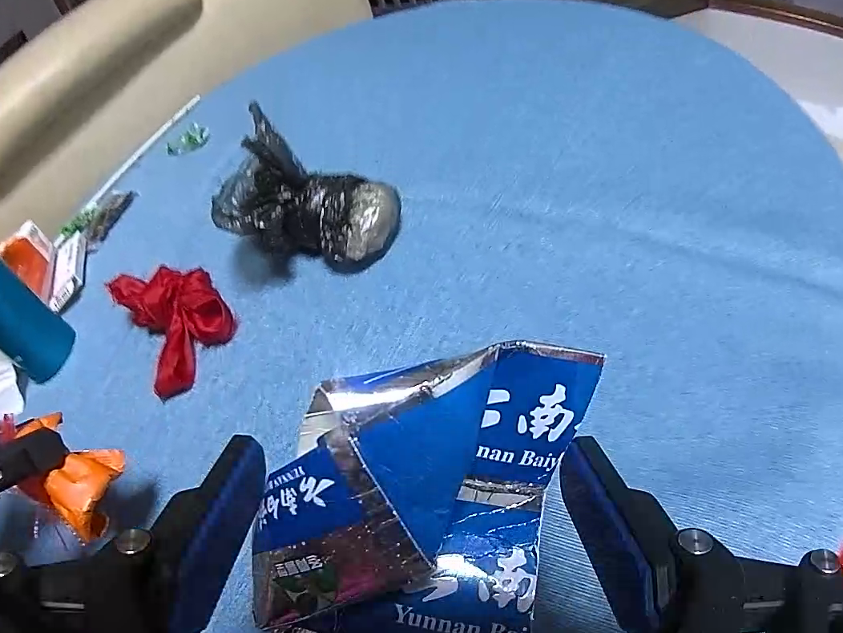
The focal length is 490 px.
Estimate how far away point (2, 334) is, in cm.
32.3
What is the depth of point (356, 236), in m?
0.288
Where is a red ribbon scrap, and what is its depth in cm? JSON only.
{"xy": [183, 305], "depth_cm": 29.5}
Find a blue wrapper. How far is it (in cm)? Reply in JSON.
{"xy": [459, 617], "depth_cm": 8.8}
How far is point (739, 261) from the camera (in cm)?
21.6
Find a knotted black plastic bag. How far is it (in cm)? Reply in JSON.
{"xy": [343, 218], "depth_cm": 28.8}
